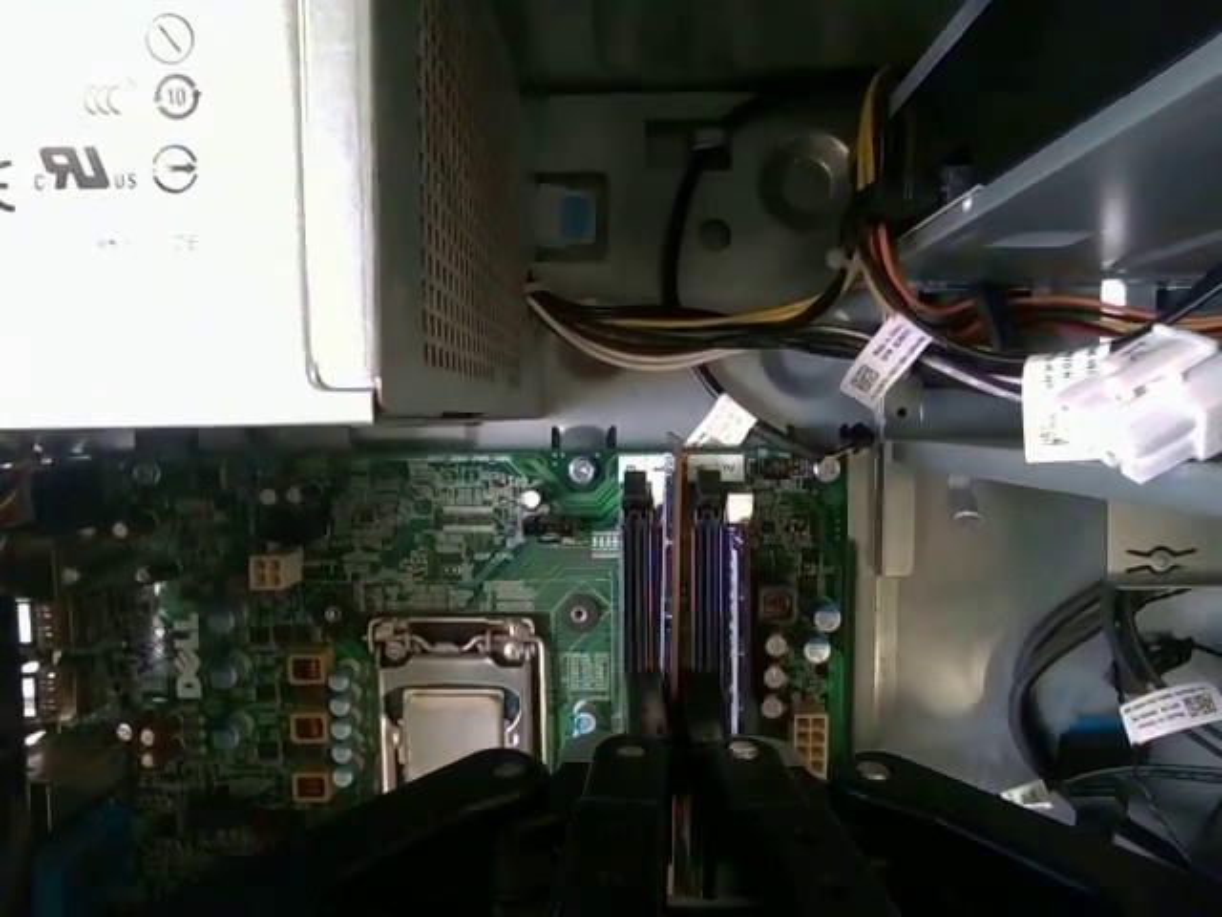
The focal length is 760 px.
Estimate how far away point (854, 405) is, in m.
0.23
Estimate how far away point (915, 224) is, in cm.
16.9
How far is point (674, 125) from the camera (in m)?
0.23
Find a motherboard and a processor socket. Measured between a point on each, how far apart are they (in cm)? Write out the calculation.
Motherboard: at (291, 635), depth: about 23.0 cm
Processor socket: at (461, 679), depth: about 22.5 cm
Difference in the image plane: about 5.4 cm
Depth difference = 23.0 - 22.5 = 0.5 cm
Distance = sqrt(difference in the image plane^2 + depth difference^2) = sqrt(5.4^2 + 0.5^2) = 5.4 cm
